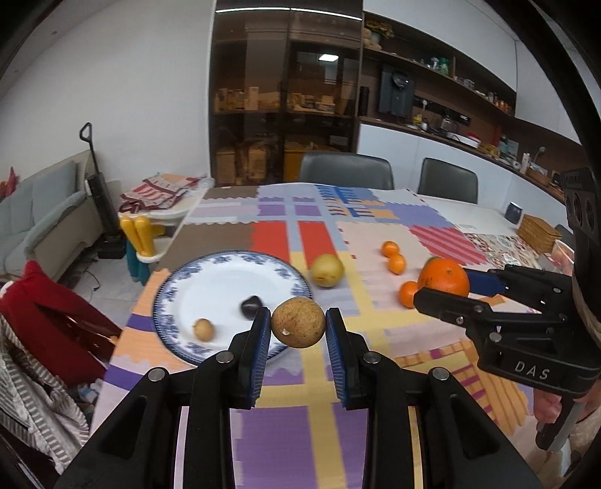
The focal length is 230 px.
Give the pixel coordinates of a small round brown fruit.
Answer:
(298, 326)

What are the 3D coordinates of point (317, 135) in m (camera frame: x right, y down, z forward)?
(0.123, -0.736, 1.276)

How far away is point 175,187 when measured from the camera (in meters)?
1.257

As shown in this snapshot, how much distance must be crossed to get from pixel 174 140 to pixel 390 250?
1612mm

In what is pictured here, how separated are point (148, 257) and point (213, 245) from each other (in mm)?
991

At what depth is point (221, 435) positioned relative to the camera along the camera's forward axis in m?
0.042

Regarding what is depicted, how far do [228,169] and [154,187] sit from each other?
1.689ft

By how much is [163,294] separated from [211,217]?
268 mm

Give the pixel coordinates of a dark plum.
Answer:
(251, 306)

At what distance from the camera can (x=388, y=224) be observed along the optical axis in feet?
1.753

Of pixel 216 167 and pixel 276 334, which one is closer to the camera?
pixel 276 334

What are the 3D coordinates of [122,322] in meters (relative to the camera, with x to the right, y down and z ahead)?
(-1.007, 0.381, 1.003)

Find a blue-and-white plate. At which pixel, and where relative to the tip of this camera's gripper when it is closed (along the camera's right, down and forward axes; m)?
(222,278), offset (-0.113, 0.000, 0.202)

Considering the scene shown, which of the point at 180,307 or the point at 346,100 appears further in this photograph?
the point at 346,100

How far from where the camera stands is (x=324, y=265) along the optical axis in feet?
1.042

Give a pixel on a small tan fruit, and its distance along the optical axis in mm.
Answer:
(203, 328), 233 mm

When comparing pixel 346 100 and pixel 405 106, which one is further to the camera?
pixel 405 106

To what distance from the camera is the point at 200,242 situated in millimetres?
417

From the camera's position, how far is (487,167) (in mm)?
1207

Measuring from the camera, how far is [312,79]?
112.3 centimetres

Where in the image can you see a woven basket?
(538, 232)

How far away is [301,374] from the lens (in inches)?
8.78
